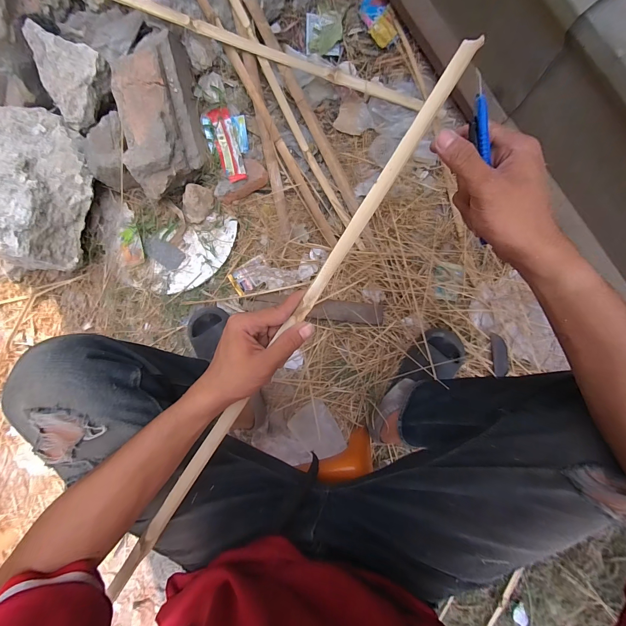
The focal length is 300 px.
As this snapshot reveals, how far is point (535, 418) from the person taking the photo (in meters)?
0.35

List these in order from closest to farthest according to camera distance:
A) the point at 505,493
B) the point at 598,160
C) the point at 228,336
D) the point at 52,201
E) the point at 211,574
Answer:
the point at 228,336 < the point at 505,493 < the point at 211,574 < the point at 598,160 < the point at 52,201

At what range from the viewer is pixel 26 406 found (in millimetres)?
304

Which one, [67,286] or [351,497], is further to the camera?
[67,286]

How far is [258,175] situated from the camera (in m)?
0.76

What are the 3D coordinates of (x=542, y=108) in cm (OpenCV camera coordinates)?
(46.9, -41.7, 61.7)

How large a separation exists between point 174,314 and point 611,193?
1.00m

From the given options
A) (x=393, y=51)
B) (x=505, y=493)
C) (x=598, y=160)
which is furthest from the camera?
(x=393, y=51)

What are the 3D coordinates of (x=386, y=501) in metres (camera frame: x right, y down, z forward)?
(0.106, 0.271, 0.434)

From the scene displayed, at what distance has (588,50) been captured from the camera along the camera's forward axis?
18.75 inches

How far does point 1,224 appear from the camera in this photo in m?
0.60

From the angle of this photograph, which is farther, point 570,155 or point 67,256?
point 67,256

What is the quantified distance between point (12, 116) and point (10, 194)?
9.15 inches

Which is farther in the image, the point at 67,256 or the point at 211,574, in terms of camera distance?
the point at 67,256

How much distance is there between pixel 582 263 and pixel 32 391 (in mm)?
520

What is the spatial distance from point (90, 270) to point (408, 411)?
0.87 m

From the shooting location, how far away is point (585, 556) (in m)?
0.68

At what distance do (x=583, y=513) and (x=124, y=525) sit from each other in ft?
1.55

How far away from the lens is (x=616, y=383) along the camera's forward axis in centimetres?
24.4

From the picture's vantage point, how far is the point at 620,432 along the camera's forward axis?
25.6 cm

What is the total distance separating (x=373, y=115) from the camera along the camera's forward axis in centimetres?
76.7

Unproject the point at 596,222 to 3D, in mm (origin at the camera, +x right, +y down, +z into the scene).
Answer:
(598, -191, 637)

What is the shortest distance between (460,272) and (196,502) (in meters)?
0.72
